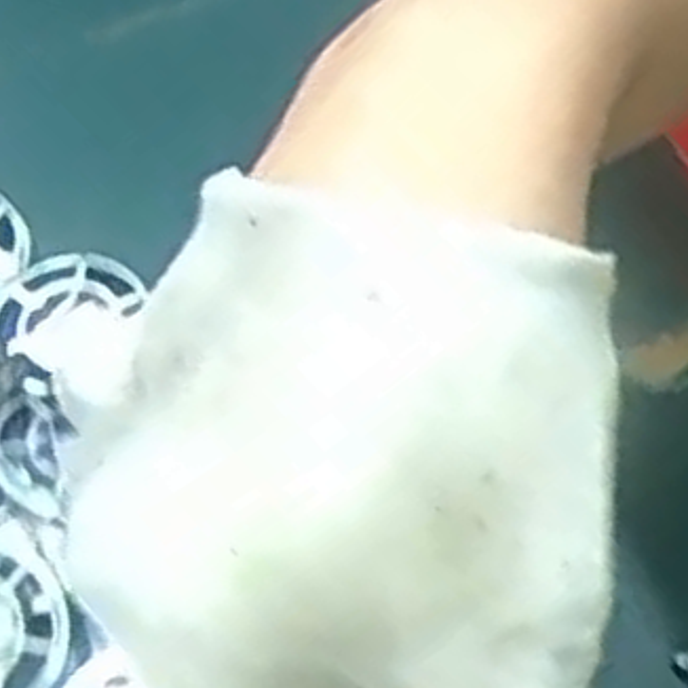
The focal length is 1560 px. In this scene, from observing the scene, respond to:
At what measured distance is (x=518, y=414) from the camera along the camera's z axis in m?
0.221

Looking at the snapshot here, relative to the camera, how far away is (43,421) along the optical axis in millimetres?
344

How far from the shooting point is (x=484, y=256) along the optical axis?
0.221 meters

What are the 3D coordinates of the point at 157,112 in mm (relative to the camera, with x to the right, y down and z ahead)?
(-52, -64, 441)

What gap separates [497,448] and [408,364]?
1.8 centimetres

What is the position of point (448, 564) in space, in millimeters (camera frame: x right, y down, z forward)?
(15, 31, 216)

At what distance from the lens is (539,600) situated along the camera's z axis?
8.67 inches

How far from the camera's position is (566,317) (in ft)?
0.742

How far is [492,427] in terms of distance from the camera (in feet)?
0.718

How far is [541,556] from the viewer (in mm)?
221

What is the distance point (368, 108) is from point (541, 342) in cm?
4.5

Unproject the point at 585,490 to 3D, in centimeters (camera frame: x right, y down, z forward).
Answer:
(3.5, 2.1, 22.5)

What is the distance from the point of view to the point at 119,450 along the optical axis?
9.26 inches

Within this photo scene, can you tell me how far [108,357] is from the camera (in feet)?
1.228
